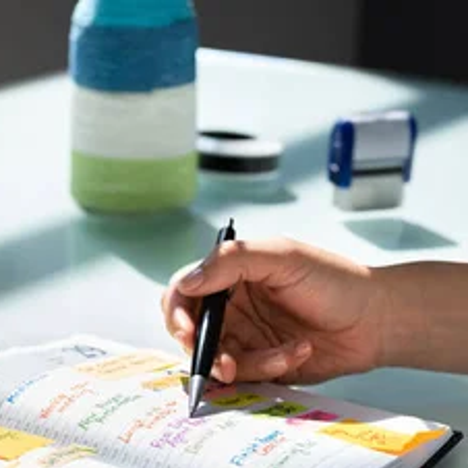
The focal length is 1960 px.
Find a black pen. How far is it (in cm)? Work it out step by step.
Pixel: (208, 336)
Opposite edges: (191, 415), (230, 220)
Apparent span = √((230 − 191)² + (415 − 220)²) = 199 px
Physical span ≈ 8.9 cm
Depth = focal length × physical span ÷ apparent span = 1960 × 8.9 ÷ 199 = 87.7 cm
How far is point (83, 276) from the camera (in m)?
1.07
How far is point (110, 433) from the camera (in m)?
0.83
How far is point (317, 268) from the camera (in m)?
0.92
